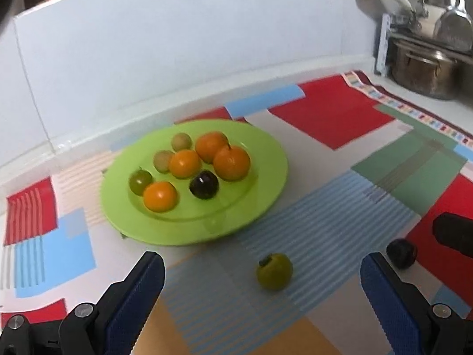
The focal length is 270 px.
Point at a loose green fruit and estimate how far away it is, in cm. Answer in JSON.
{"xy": [275, 270], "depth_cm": 19.5}
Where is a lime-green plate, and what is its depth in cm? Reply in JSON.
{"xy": [265, 155], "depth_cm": 32.1}
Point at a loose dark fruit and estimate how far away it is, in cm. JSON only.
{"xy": [401, 252], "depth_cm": 20.2}
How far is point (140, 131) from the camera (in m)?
0.366
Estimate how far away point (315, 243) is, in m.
0.240
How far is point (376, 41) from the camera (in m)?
0.597
